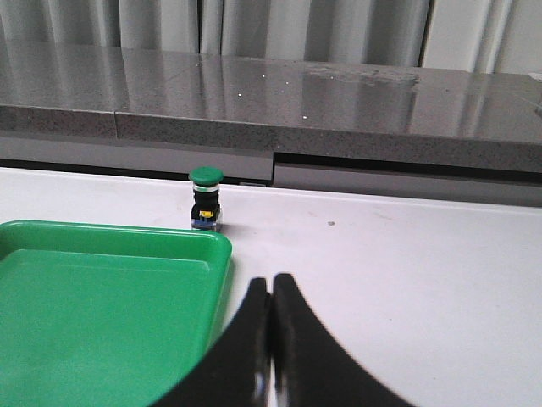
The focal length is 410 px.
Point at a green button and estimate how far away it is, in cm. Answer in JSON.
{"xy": [204, 175], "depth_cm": 45.6}
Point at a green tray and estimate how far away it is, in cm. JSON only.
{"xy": [112, 309], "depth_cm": 37.5}
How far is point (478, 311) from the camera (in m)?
0.39
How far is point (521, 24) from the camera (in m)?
1.03
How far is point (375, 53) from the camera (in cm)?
113.4
